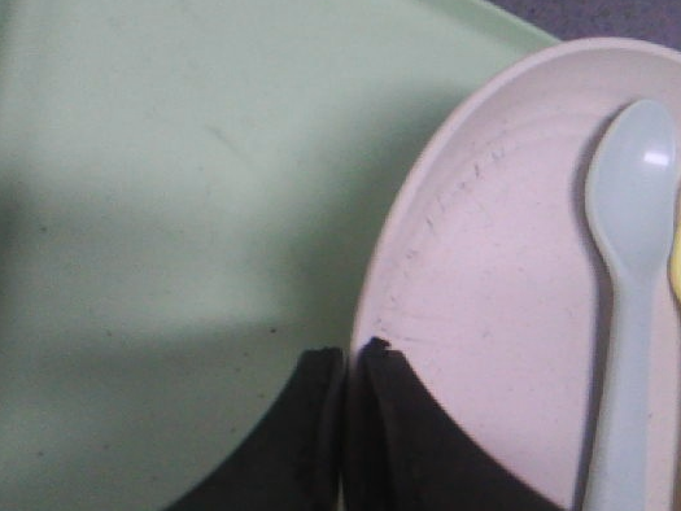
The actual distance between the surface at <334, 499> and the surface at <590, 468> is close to 110 millimetres.
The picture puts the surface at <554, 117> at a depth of 184 millimetres.
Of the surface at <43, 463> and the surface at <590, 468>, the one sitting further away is the surface at <590, 468>.
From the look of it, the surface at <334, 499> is 96 millimetres from the camera.
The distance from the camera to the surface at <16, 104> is 145 millimetres.
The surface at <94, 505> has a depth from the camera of 133 millimetres.
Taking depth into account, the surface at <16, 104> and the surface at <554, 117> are 141 millimetres apart.
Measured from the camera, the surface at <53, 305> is 139 millimetres away.
